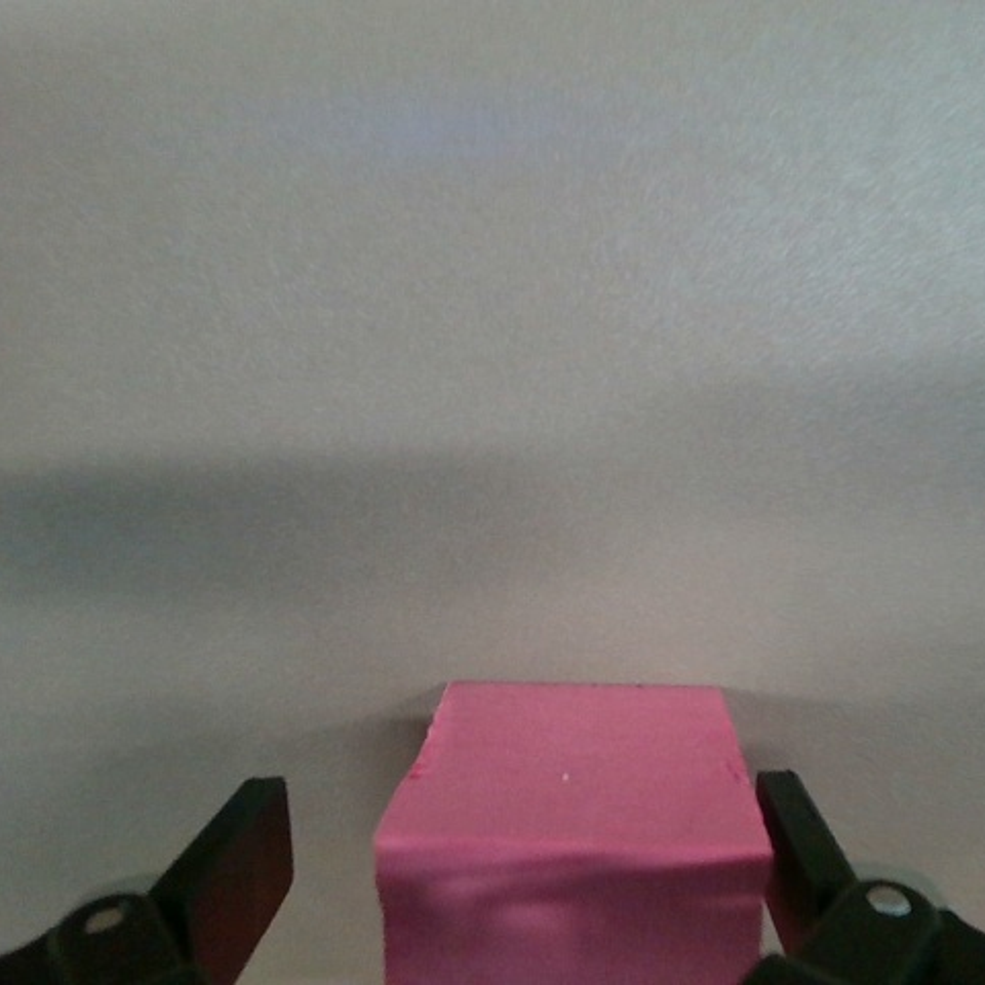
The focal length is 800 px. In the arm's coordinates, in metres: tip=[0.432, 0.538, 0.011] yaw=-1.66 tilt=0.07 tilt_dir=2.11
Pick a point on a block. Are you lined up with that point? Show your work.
Block: at (573, 821)
Where the gripper would land: (525, 784)
Error right in the picture: about 0.013 m
Error up in the picture: about 0.015 m (measured parallel to the ground, though from here the point appears below the landing spot)
Picture right, in the arm's axes = (cos(yaw), sin(yaw)) = (cos(-1.66), sin(-1.66)) = (-0.089, -0.996)
Picture up, in the arm's axes = (-sin(yaw), cos(yaw)) = (0.996, -0.089)
Move = error right * picture right + error up * picture up = 0.013 * (-0.089, -0.996) + 0.015 * (0.996, -0.089) = (0.014, -0.014) m
New position = tip + move = (0.432, 0.538) + (0.014, -0.014) = (0.446, 0.524) m
Length of the move = sqrt(0.014^2 + (-0.014)^2) = 0.01980 m
Lined up (within 0.02 m)? 0.01980 < 0.02, so yes
